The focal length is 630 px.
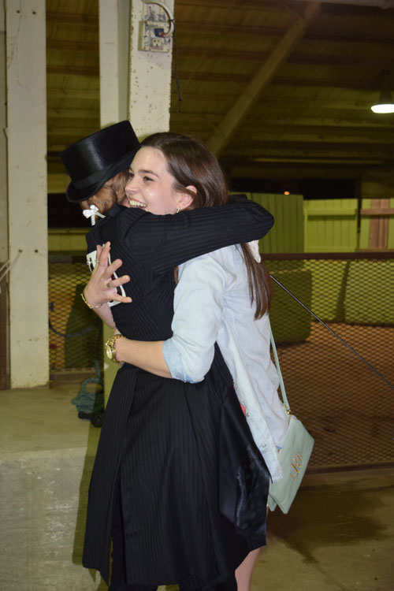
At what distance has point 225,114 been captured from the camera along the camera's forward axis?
36.5 ft

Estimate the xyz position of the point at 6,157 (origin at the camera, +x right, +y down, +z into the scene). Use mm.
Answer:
(-1127, -819, 3715)

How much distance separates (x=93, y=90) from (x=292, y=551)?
8.63 m

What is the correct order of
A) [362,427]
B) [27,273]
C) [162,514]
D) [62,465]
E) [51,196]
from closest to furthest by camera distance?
1. [162,514]
2. [62,465]
3. [27,273]
4. [362,427]
5. [51,196]

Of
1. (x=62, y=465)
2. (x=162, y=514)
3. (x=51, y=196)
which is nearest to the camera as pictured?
(x=162, y=514)

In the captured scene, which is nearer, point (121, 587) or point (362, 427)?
point (121, 587)

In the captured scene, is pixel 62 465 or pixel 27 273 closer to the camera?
pixel 62 465

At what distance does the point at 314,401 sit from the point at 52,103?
7208mm

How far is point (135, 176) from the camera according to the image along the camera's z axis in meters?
1.52

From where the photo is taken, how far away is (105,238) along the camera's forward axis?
1.49 m

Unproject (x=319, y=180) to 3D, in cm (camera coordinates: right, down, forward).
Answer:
(364, -343, 1862)

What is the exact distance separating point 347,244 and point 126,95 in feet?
35.9

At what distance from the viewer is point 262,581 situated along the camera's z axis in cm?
278

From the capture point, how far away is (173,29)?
2.75m

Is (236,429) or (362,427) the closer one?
(236,429)

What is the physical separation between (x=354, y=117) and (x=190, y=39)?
5271 mm

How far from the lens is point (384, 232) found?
12609 mm

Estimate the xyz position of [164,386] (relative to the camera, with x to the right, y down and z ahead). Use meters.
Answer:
(-0.08, 0.21, 1.46)

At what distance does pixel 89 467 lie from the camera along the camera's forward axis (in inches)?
104

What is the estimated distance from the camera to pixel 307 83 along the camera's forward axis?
10.9 meters

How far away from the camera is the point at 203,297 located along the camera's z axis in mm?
1358

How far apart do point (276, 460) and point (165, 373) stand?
385mm

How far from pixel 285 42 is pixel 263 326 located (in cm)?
797
